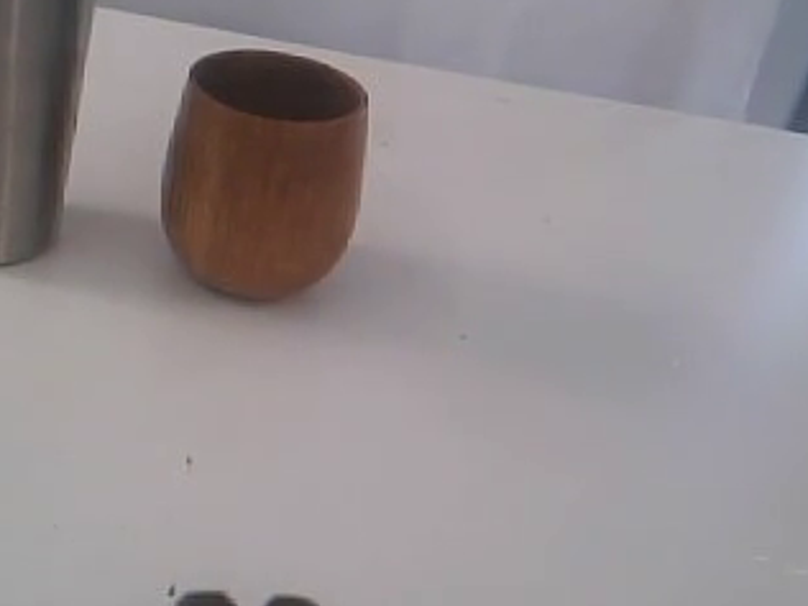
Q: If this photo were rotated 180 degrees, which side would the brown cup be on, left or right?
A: right
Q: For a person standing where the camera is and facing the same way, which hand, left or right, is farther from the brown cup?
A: right
